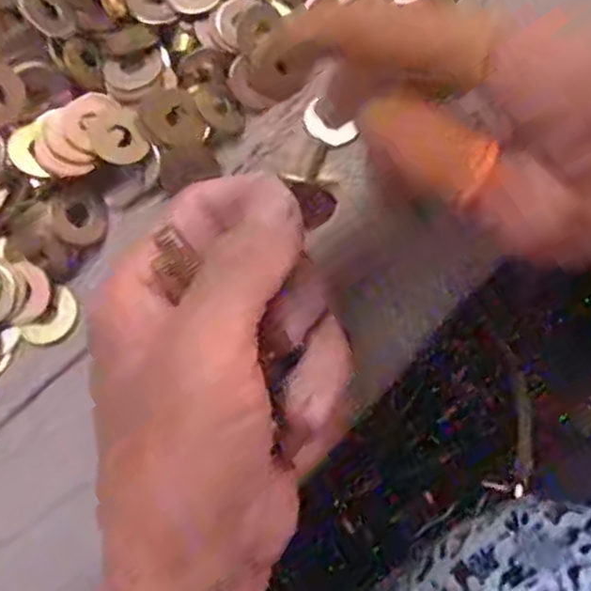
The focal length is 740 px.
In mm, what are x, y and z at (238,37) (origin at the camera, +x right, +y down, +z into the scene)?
(-21, -97, 268)

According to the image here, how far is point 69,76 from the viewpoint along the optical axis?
0.851ft

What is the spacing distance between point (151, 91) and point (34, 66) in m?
0.040

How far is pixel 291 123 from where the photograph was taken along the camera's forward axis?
0.273 metres

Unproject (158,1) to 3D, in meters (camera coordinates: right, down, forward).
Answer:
(-0.051, -0.111, 0.269)

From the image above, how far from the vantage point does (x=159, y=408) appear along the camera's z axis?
0.205 meters

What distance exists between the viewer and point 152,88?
264 mm

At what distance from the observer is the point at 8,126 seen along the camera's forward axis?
25.8cm

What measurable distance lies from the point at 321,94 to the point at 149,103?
6.3 centimetres

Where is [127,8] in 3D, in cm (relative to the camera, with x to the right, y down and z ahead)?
(-6.2, -10.7, 26.7)

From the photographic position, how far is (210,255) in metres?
0.202

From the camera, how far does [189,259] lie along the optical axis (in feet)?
0.640

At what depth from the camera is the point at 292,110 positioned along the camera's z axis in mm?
272

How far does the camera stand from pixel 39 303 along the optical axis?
0.267 m
